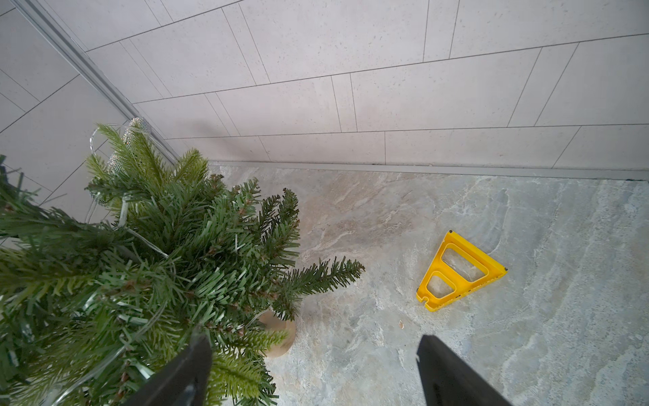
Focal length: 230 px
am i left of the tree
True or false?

false

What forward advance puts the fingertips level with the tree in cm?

about 4.0 centimeters

